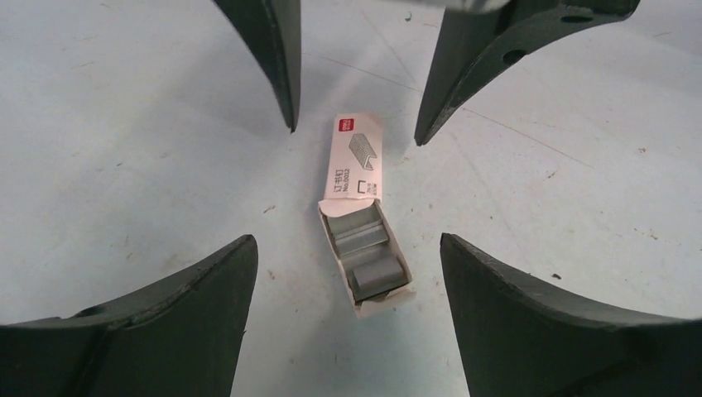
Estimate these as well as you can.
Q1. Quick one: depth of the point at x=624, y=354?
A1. 50 mm

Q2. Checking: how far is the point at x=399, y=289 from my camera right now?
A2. 173 mm

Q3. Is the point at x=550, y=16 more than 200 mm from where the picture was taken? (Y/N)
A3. N

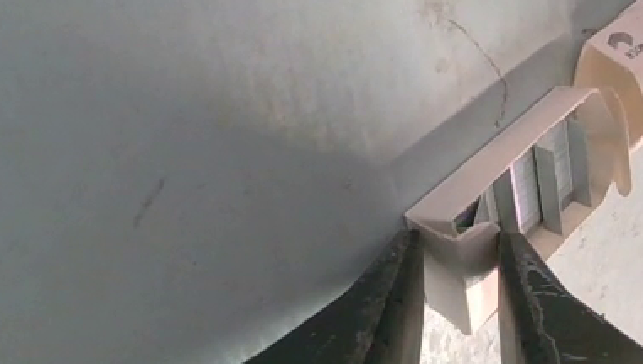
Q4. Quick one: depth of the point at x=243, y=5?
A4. 109 mm

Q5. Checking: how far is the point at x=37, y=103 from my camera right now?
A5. 97 mm

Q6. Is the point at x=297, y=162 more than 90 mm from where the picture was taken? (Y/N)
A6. Y

